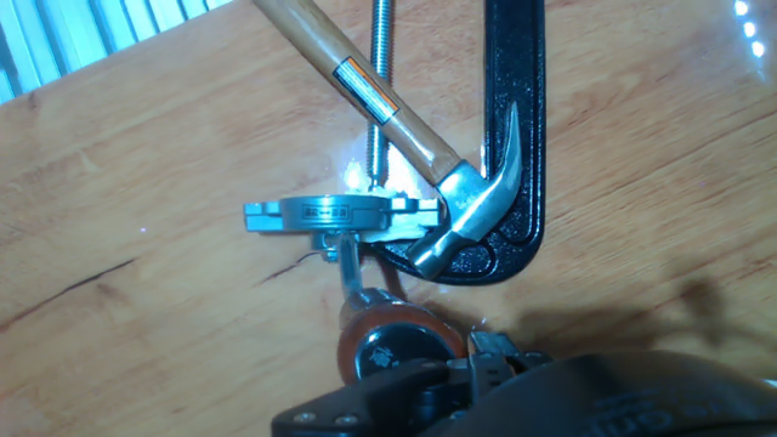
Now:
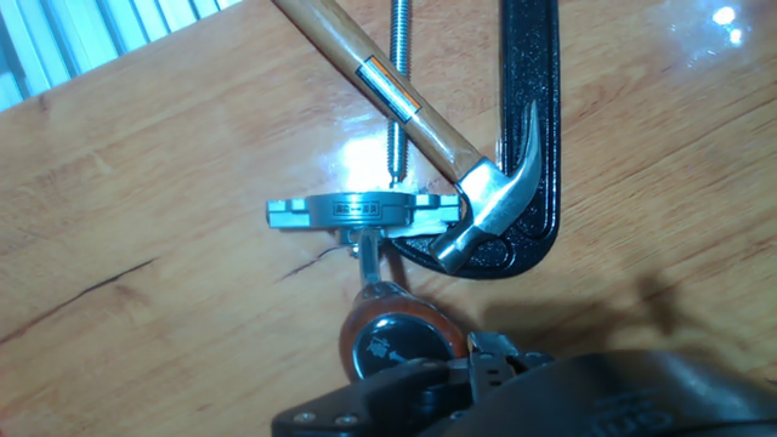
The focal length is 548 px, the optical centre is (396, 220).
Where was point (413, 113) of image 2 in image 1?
[391, 115]
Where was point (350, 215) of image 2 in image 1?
[319, 219]
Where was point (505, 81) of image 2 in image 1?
[492, 87]
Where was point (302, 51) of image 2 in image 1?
[287, 53]
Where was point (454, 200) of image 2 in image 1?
[434, 205]
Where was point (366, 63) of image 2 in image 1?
[343, 64]
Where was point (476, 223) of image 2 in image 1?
[455, 229]
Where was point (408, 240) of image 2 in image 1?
[387, 245]
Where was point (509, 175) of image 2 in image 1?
[490, 179]
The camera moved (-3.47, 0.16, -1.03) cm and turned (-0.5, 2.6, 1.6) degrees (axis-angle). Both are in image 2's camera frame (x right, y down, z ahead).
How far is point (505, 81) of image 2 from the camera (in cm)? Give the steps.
Match in image 1: (492, 87)
Lens distortion: small
Without the rotation = (492, 87) rotated by (0.5, -2.6, -1.6) degrees = (463, 81)
Parallax in x = 463 - 505 = -42 px
Pixels from centre = 463 - 396 = 67 px
Depth = (focal length × move right - pixels from centre × move ahead) / parallax = (548 × (-3.47) - 67 × (-1.03)) / (-42) = (-1901.56 - (-69.01)) / (-42) = -1832.55 / (-42) = 43.6 cm
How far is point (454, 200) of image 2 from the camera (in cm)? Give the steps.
Match in image 1: (434, 205)
Lens distortion: small
Without the rotation = (434, 205) rotated by (0.5, -2.6, -1.6) degrees = (409, 200)
Parallax in x = 409 - 454 = -45 px
Pixels from centre = 409 - 396 = 13 px
Depth = (focal length × move right - pixels from centre × move ahead) / parallax = (548 × (-3.47) - 13 × (-1.03)) / (-45) = (-1901.56 - (-13.39)) / (-45) = -1888.17 / (-45) = 42.0 cm
